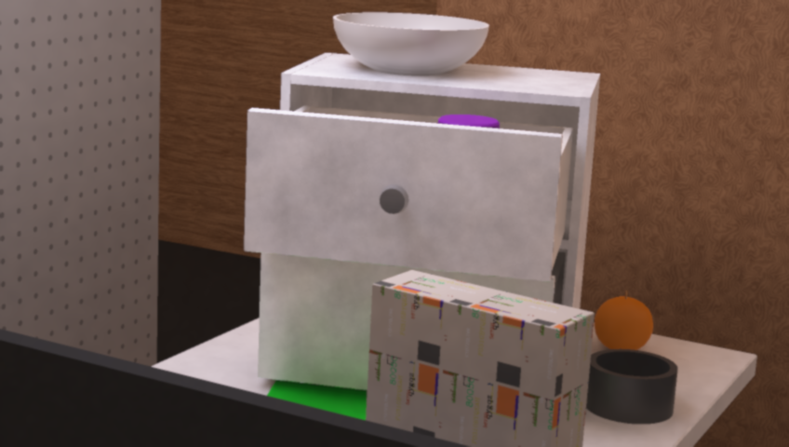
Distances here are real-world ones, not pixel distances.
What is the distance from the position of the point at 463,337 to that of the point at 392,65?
476 mm

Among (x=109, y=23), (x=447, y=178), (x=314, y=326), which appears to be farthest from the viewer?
(x=109, y=23)

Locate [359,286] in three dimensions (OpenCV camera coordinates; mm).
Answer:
(-35, 63, 1401)

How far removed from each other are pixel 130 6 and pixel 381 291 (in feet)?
2.981

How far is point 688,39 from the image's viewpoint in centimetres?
183.6

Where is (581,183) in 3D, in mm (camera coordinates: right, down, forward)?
(193, -41, 1447)

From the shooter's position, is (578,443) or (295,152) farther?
(295,152)

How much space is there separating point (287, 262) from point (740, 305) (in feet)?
2.419

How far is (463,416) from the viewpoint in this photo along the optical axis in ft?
3.643

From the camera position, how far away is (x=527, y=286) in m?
1.368

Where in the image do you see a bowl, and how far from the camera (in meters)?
(409,44), 1.465 meters

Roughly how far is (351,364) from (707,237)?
0.660 meters

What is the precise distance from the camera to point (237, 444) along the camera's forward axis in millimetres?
987

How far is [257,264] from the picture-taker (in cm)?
431.6

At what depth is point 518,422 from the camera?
1082mm

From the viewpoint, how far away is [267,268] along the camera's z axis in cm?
141.6

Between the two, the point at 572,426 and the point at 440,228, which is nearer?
the point at 572,426

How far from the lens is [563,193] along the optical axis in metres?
1.409
